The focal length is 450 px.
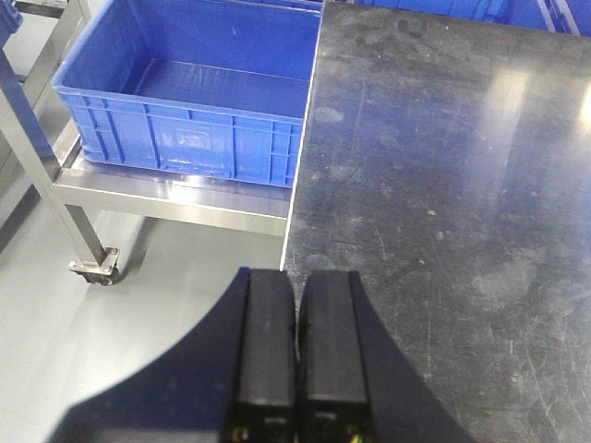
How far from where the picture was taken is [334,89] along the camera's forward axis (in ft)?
1.233

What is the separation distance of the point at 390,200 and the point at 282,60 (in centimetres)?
73.6

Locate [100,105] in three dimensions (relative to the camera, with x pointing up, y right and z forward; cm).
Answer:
(14.4, -28.0, 70.0)

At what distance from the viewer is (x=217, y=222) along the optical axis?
78.9 centimetres

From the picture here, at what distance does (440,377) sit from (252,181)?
23.65 inches

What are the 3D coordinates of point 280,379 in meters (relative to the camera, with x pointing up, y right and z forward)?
(-0.032, -0.001, 0.082)

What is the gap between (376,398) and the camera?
0.073 meters

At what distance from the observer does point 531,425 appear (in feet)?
0.726

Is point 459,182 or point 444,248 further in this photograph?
point 459,182

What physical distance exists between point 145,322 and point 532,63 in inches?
36.90

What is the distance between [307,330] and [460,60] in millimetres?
383

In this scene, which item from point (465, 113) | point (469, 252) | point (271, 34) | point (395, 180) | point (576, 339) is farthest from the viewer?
point (271, 34)

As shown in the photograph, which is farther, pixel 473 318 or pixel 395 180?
pixel 395 180

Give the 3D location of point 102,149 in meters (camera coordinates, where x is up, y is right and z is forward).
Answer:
(0.085, -0.309, 0.783)

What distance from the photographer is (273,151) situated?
29.39 inches

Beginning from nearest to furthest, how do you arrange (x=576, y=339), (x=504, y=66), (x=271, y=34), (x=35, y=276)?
(x=576, y=339) → (x=504, y=66) → (x=271, y=34) → (x=35, y=276)

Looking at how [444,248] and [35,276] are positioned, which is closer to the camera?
[444,248]

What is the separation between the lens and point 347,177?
0.316 meters

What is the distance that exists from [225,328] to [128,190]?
730 mm

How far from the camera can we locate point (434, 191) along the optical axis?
0.312 m

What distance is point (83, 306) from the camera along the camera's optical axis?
1075 mm

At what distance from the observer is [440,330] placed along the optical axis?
0.250 metres
